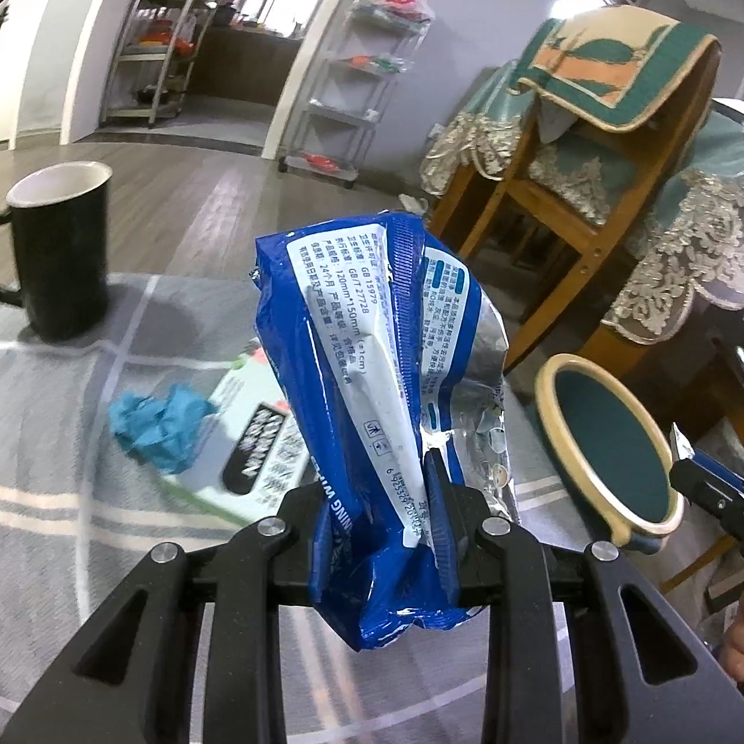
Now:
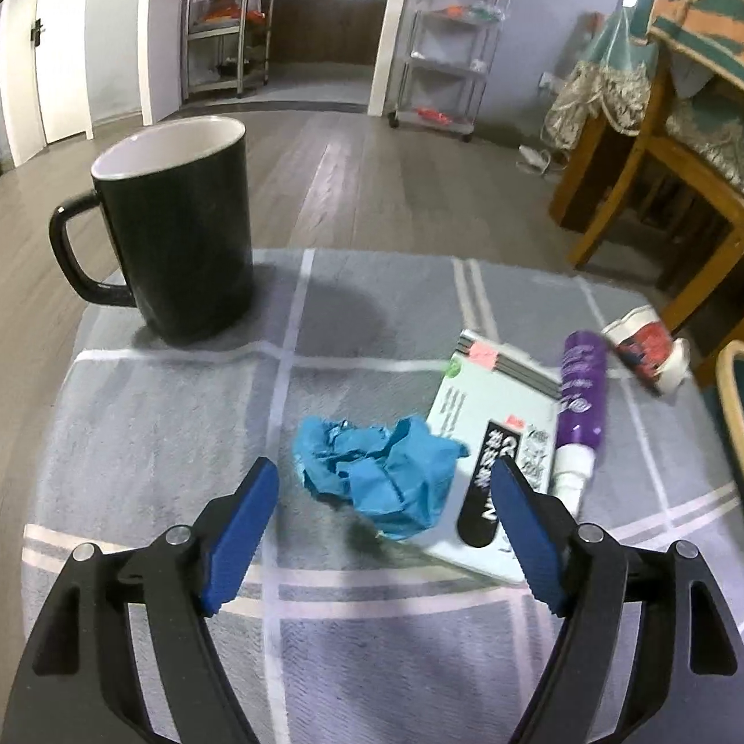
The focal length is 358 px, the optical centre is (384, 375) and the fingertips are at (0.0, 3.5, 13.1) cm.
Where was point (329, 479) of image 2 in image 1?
[122, 424]
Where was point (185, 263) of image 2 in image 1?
[59, 276]
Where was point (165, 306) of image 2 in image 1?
[43, 310]
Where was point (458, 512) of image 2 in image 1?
[223, 467]
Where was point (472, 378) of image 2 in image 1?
[252, 371]
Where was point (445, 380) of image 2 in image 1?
[230, 372]
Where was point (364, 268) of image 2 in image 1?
[194, 292]
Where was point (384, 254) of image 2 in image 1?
[215, 281]
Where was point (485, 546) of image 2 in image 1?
[243, 495]
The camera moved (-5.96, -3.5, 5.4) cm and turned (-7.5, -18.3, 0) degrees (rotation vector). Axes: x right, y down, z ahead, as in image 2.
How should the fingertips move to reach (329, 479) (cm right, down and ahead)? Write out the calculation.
Match in image 1: (122, 424)
Lens distortion: too large to triangulate
Depth by eye: about 13.5 cm
Right of the camera: about -2.2 cm
Down from the camera: about 4.1 cm
Offset = (right, down, depth) - fingertips = (-2.2, 4.1, 13.5) - (0.0, 3.5, 13.1) = (-2.2, 0.6, 0.4) cm
Between the fingers? maybe
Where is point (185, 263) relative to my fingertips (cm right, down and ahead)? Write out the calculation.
Match in image 1: (59, 276)
Lens distortion: too large to triangulate
Depth by eye: about 14.8 cm
Right of the camera: about -9.7 cm
Down from the camera: about -5.4 cm
Offset = (right, down, depth) - fingertips = (-9.7, -5.4, 14.8) - (0.0, 3.5, 13.1) = (-9.7, -8.9, 1.7) cm
Between the fingers? no
